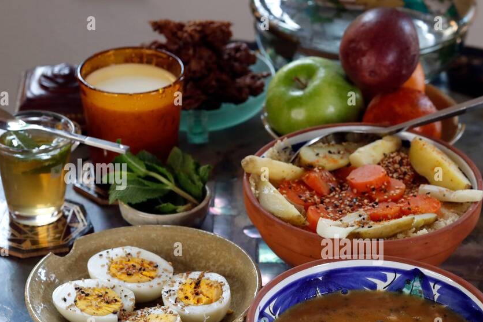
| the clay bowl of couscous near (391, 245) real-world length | 16.2 centimeters. |
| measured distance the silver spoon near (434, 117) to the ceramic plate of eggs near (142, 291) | 26.5 centimeters. |
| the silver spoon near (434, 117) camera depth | 94.9 centimeters. |
